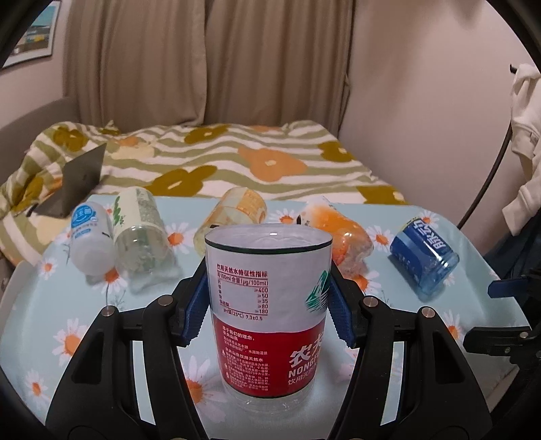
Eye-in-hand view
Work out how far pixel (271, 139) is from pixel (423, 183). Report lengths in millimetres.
Roughly 805 millimetres in a straight line.
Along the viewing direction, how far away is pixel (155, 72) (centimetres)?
Its depth is about 100.7 centimetres.
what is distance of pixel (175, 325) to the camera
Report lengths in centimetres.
Around 6.4 centimetres.
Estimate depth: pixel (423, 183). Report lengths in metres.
Depth: 0.701 metres.
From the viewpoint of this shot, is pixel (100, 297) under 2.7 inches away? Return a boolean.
false
